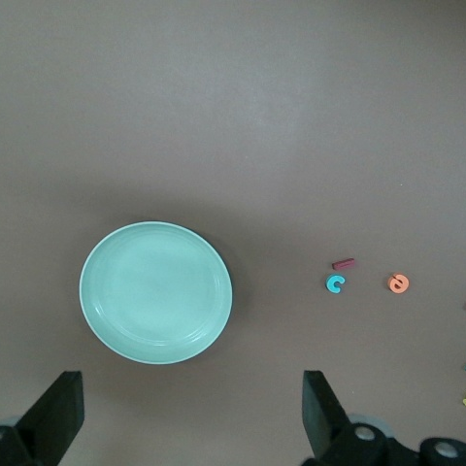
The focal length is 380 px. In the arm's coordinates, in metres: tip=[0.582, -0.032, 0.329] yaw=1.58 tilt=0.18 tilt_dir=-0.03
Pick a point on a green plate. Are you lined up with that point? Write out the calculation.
Green plate: at (154, 290)
Where the gripper would land: (211, 217)
Error right in the image ≈ -0.078 m
Error up in the image ≈ -0.097 m
Image right, in the arm's axes = (cos(yaw), sin(yaw)) = (cos(1.58), sin(1.58)) = (-0.009, 1.000)
Image up, in the arm's axes = (-sin(yaw), cos(yaw)) = (-1.000, -0.009)
Move = error right × image right + error up × image up = -0.078 × (-0.009, 1.000) + (-0.097) × (-1.000, -0.009) = (0.098, -0.077) m
Goal = tip + move = (0.582, -0.032) + (0.098, -0.077) = (0.680, -0.109) m
Length of the move = √(0.098² + (-0.077)²) = 0.125 m
Lined up (within 0.02 m)? 0.125 ≥ 0.02, so no
